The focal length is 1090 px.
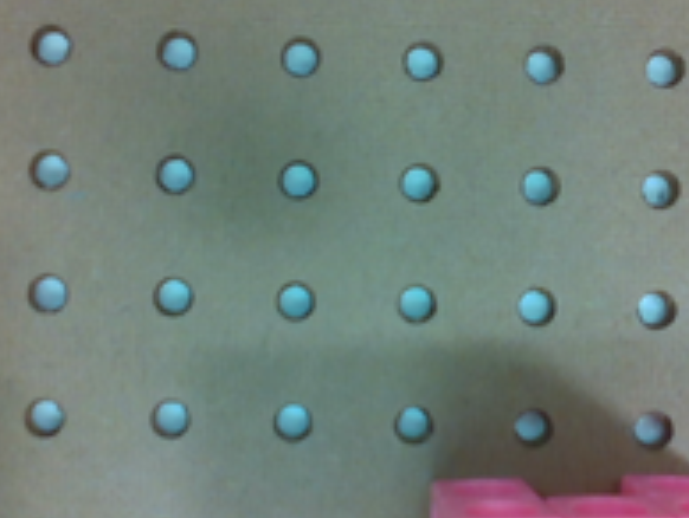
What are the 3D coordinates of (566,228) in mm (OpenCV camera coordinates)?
(47, -6, 228)

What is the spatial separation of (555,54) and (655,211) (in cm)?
3.9

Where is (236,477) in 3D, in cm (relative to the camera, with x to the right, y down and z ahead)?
(-2.3, 4.6, 22.7)

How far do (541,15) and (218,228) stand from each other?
0.081 meters

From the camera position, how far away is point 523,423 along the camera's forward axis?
231 mm

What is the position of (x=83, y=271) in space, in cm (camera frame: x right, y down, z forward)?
(-5.4, 0.3, 22.7)

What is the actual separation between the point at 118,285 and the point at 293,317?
0.119 ft

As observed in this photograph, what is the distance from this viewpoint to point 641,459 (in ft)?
0.747

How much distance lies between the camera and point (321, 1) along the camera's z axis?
22.9cm

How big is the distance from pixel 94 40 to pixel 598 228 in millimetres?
112

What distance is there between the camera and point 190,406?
22.7cm

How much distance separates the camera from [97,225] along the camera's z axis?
22.7cm

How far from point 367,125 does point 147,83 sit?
0.152 feet

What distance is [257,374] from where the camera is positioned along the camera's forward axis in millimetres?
227

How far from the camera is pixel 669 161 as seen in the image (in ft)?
0.751

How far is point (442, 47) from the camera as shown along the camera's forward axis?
0.751 ft

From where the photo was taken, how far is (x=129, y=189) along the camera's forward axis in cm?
22.8

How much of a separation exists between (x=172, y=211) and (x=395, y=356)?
0.055 meters
